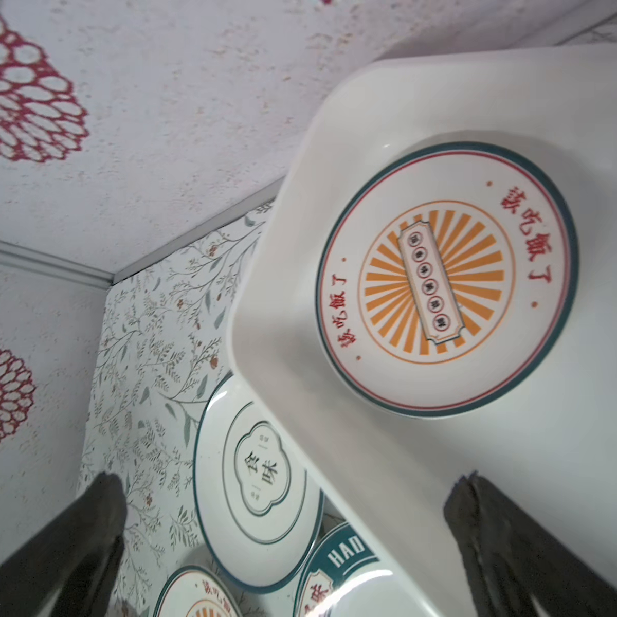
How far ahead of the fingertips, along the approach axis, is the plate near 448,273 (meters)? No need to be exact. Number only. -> 0.16
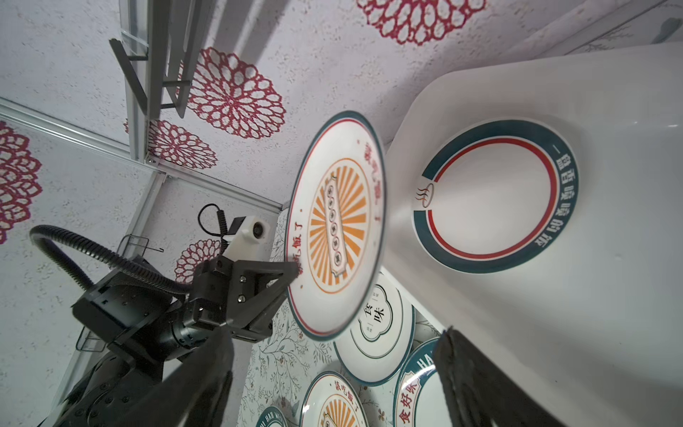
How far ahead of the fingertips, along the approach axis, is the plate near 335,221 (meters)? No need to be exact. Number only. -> 0.13
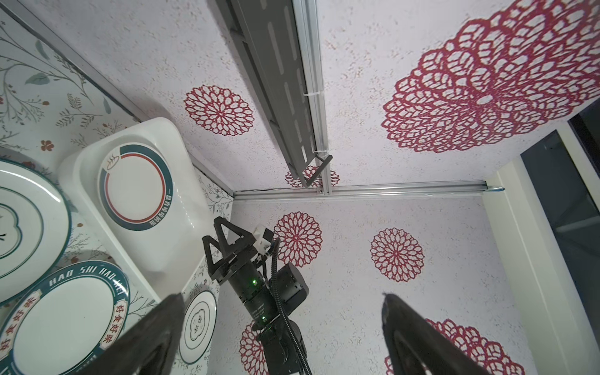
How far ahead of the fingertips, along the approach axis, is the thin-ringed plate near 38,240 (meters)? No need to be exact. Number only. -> 0.18
